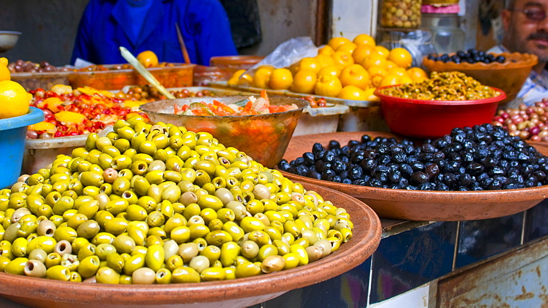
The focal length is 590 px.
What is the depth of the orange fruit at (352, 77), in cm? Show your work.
Opposite edges: (338, 77), (369, 77)
Actual span ≈ 12.6 cm
Span in pixels = 369 − 338 = 31 px
Depth = focal length × actual span ÷ span in pixels = 590 × 12.6 ÷ 31 = 239.8 cm
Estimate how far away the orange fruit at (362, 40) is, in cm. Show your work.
Opposite edges: (352, 40), (375, 42)
Actual span ≈ 10.9 cm
Span in pixels = √((375 − 352)² + (42 − 40)²) = 23 px
Depth = focal length × actual span ÷ span in pixels = 590 × 10.9 ÷ 23 = 279.6 cm
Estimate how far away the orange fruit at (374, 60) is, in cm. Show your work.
Opposite edges: (361, 62), (387, 60)
Actual span ≈ 11.3 cm
Span in pixels = √((387 − 361)² + (62 − 60)²) = 26 px
Depth = focal length × actual span ÷ span in pixels = 590 × 11.3 ÷ 26 = 256.4 cm
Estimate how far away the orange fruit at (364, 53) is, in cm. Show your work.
Opposite edges: (355, 63), (372, 46)
Actual span ≈ 11.0 cm
Span in pixels = √((372 − 355)² + (63 − 46)²) = 24 px
Depth = focal length × actual span ÷ span in pixels = 590 × 11.0 ÷ 24 = 270.4 cm
